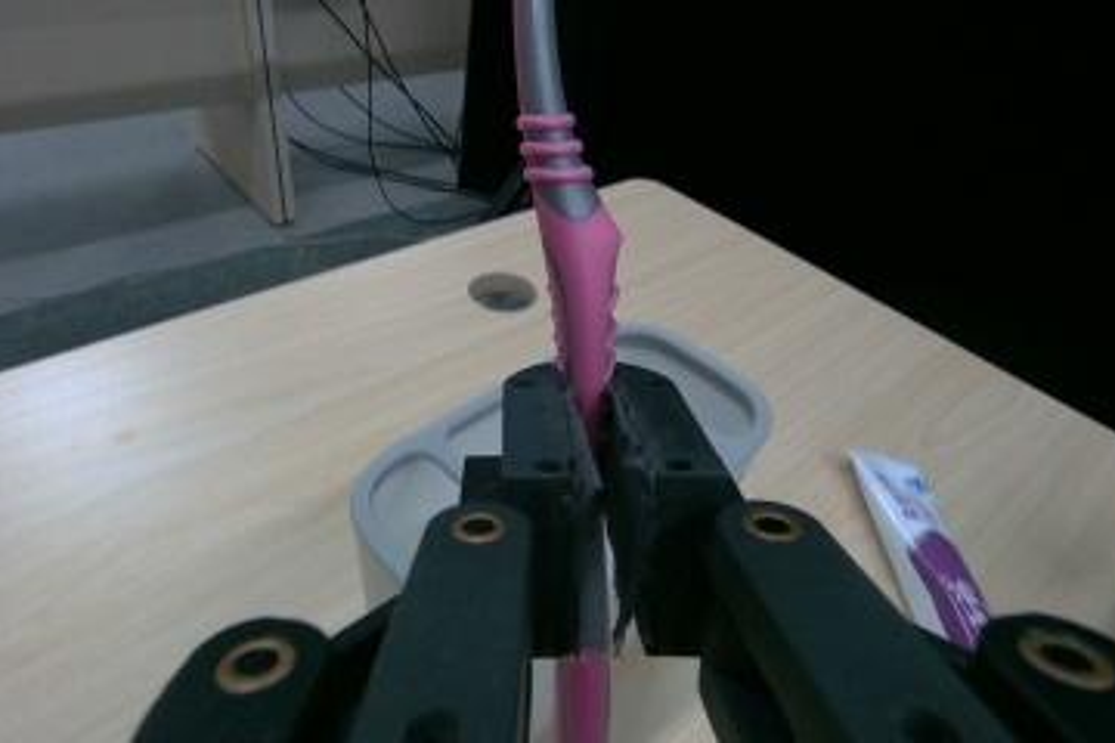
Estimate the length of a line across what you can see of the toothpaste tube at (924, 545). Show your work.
Real span ~ 3.5 cm
Endpoints: (889, 563), (950, 533)
Span in pixels = sqrt((950 - 889)**2 + (563 - 533)**2) = 68 px
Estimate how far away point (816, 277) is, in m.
0.550
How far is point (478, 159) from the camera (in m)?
1.635
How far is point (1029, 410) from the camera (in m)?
0.456
